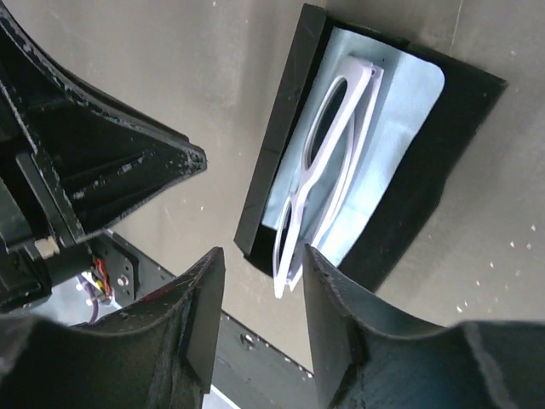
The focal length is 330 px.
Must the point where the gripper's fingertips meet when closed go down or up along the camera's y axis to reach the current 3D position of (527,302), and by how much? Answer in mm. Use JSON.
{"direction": "down", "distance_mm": 31}

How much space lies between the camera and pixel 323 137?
187 mm

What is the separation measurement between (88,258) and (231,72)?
320mm

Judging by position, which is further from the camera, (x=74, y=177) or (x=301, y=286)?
(x=301, y=286)

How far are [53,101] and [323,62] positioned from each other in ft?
0.43

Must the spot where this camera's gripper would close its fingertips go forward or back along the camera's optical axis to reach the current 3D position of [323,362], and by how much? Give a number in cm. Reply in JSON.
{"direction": "back", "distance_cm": 5.7}

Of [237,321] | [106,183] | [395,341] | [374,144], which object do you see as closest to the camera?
[395,341]

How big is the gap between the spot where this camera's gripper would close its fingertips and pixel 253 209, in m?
0.08

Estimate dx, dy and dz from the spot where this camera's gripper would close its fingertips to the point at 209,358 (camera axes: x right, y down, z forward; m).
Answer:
(-0.017, 0.028, -0.042)

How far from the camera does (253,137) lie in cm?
23.9

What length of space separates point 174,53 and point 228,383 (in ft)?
1.09

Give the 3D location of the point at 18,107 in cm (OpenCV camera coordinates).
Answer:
(-8.9, -3.5, 11.6)

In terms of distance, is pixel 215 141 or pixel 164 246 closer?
pixel 215 141

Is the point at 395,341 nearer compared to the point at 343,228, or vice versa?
the point at 395,341

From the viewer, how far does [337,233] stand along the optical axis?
0.21 m

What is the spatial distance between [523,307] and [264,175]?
0.16m

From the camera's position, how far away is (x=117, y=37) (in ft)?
0.92

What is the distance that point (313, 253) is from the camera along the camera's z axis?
0.13 metres

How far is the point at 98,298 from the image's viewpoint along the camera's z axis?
489 mm

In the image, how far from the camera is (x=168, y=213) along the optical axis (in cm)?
32.8

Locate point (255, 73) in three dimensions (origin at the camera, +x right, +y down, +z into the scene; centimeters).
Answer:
(-1.1, -8.8, 21.9)

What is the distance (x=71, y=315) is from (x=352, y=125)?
616mm

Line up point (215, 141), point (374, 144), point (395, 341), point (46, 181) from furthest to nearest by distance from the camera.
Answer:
point (215, 141), point (374, 144), point (46, 181), point (395, 341)

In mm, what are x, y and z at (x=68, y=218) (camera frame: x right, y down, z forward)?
(-89, 5, 145)

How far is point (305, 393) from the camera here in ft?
1.00

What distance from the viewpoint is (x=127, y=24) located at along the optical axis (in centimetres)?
26.8

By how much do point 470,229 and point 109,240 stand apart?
0.38m
